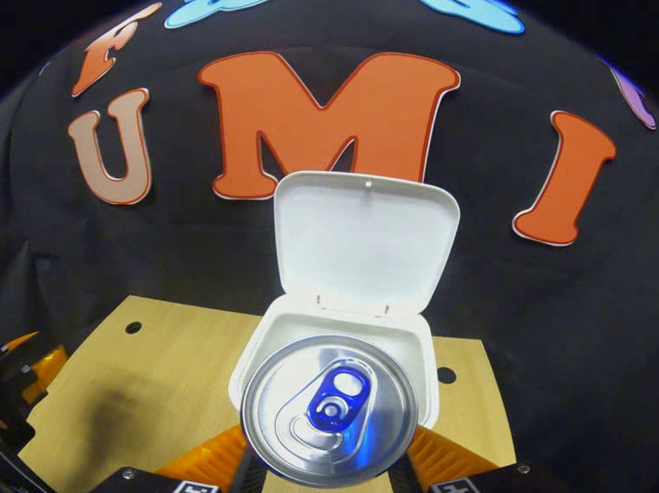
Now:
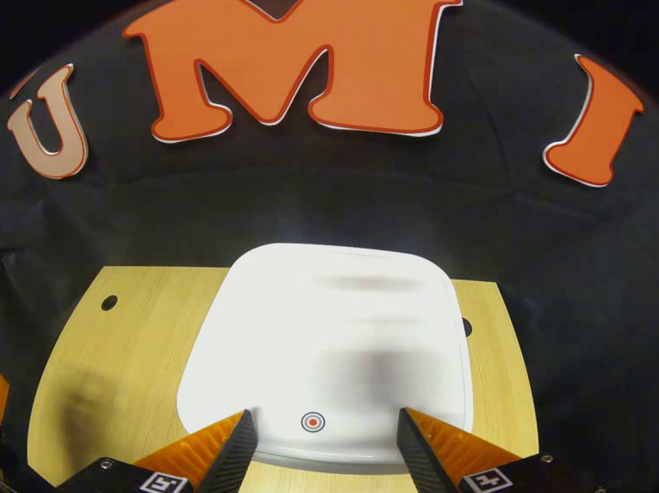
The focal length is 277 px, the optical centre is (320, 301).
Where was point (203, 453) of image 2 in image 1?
on the gripper
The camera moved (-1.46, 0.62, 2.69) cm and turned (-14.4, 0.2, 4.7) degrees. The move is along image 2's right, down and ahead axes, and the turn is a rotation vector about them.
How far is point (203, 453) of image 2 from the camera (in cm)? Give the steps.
Same point in image 1: it moves with the camera, so can't triangulate
Depth ≈ 9.3 cm
